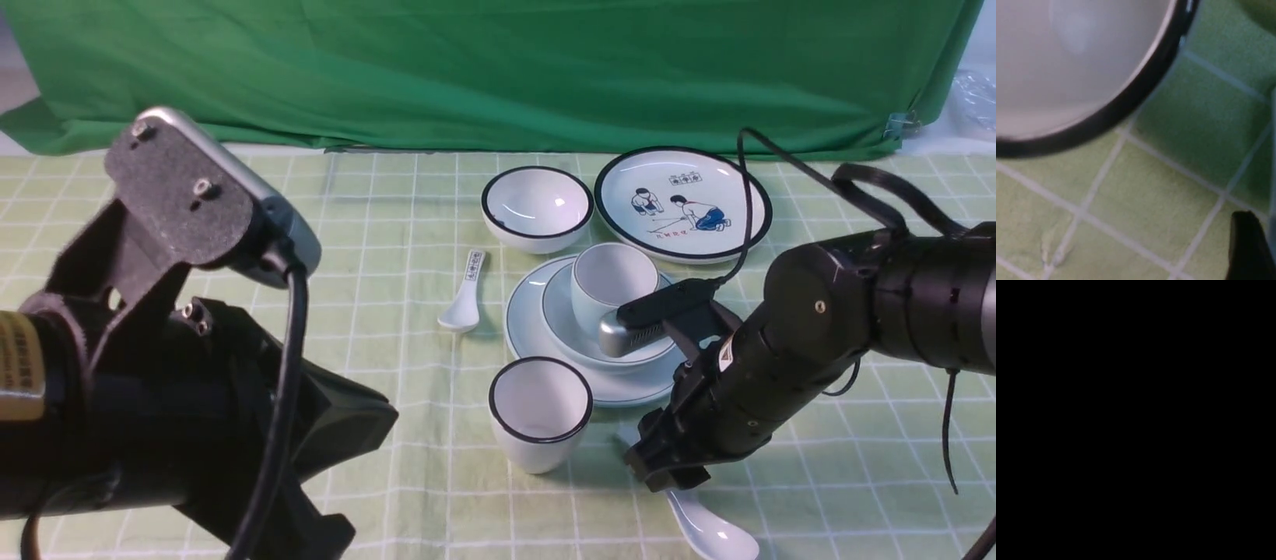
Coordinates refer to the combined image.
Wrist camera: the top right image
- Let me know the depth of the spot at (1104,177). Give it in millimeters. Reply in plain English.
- Maybe 153 mm.
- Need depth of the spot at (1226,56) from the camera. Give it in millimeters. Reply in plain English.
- 134 mm from the camera.
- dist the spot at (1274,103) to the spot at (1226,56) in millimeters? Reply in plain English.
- Best guess: 26 mm.
